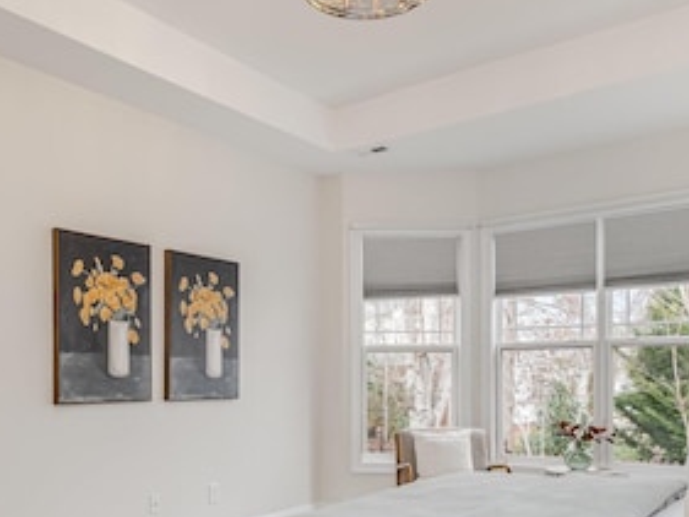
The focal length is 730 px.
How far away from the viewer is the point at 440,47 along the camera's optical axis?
4455 mm

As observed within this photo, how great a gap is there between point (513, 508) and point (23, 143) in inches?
118

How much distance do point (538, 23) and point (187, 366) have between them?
9.17 feet

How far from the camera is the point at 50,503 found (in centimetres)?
364

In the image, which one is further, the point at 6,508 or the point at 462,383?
the point at 462,383

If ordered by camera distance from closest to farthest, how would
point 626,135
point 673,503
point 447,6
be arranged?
point 673,503 < point 447,6 < point 626,135

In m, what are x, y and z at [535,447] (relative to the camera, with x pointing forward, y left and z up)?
(5.48, -1.42, -1.43)

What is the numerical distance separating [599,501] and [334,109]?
346 cm

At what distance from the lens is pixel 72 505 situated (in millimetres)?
3747

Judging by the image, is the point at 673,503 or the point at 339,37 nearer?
the point at 673,503

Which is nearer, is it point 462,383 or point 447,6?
point 447,6

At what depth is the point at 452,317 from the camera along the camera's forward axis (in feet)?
19.3

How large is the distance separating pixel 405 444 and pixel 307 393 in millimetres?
1053

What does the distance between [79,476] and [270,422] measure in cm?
171

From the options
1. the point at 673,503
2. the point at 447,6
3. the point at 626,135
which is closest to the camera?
the point at 673,503

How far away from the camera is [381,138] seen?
5.14 m

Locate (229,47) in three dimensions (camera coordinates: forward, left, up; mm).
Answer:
(4363, 678, 1183)

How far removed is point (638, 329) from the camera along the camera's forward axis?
206 inches

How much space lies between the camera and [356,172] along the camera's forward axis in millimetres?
5911

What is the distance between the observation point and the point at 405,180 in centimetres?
595

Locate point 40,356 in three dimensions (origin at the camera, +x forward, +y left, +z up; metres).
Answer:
(3.73, 1.62, -0.52)

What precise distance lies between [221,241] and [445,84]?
1748mm

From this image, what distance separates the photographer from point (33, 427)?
3630 mm
